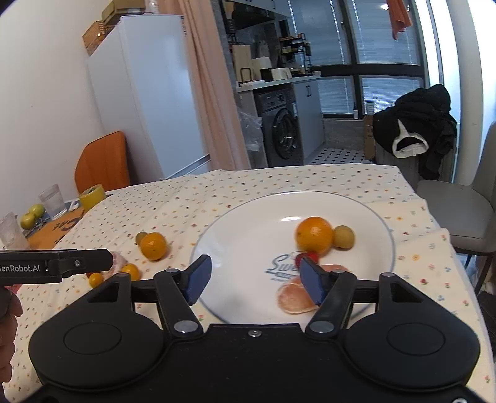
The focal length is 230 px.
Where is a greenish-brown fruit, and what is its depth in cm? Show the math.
Position in the image: (343, 236)
Edges: (344, 225), (344, 250)
Size in the image = 250 - 225 = 25 px
Real size ≈ 2.7 cm
Distance = focal length * real size / size in the image = 230 * 2.7 / 25 = 24.8 cm
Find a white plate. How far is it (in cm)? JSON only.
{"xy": [248, 223], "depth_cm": 29.8}
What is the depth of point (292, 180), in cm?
43.3
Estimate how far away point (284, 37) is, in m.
2.245
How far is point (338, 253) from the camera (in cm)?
24.1
